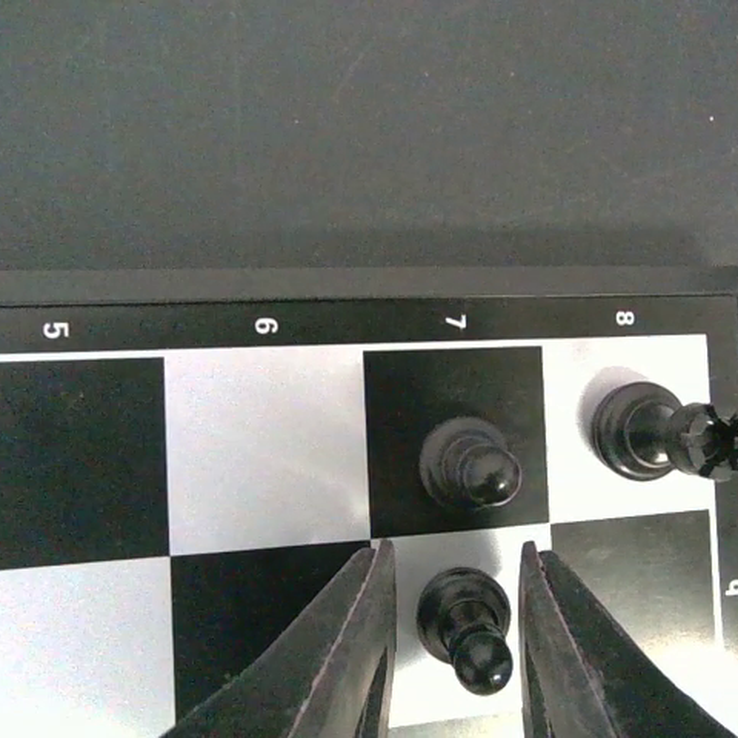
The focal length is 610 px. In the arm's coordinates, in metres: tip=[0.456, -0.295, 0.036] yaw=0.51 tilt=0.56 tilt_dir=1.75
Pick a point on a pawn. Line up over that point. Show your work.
Pawn: pixel (465, 611)
Going straight down, the gripper lands at: (457, 578)
Error right in the picture ≈ 0.000 m
Error up in the picture ≈ -0.004 m
Picture right, in the arm's axes = (cos(yaw), sin(yaw)) = (cos(0.51), sin(0.51)) = (0.873, 0.488)
Picture up, in the arm's axes = (-sin(yaw), cos(yaw)) = (-0.488, 0.873)
Move = error right × picture right + error up × picture up = 0.000 × (0.873, 0.488) + (-0.004) × (-0.488, 0.873) = (0.002, -0.003) m
Target = tip + move = (0.456, -0.295) + (0.002, -0.003) = (0.458, -0.298) m
Length of the move = √(0.002² + (-0.003)²) = 0.004 m
Lined up before moving (within 0.02 m)? 0.004 < 0.02, so yes
